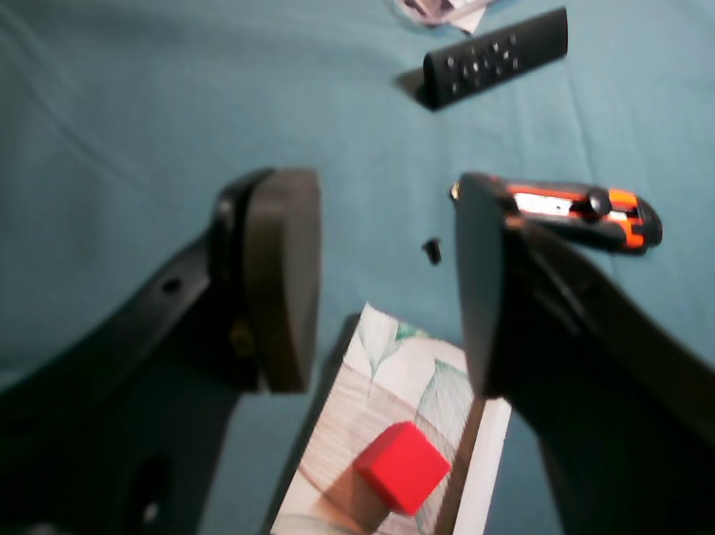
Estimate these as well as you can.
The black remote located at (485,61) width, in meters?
0.036 m
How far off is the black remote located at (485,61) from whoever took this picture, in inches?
15.1 in
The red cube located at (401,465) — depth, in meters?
0.242 m
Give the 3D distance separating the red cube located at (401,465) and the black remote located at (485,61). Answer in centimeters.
28.2 cm
